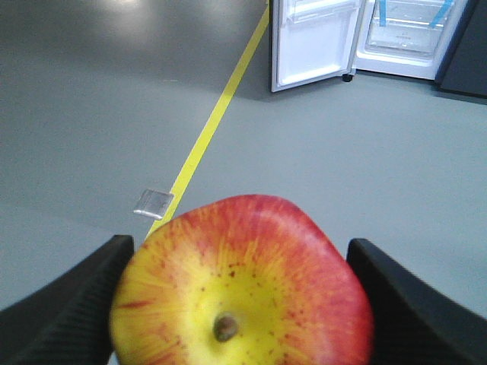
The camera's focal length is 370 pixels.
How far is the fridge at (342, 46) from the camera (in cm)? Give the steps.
Real size: about 75.0 cm
Edge pixels: (270, 46), (447, 46)
Size in pixels = 447 - 270 = 177 px
Depth = focal length * real size / size in pixels = 370 * 75.0 / 177 = 156.8 cm
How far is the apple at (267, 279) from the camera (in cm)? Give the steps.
Real size: about 6.4 cm
Edge pixels: (120, 279), (358, 279)
Size in pixels = 358 - 120 = 238 px
Depth = focal length * real size / size in pixels = 370 * 6.4 / 238 = 9.9 cm
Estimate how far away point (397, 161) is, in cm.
145.8
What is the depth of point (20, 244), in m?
1.333
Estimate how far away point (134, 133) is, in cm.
164.0
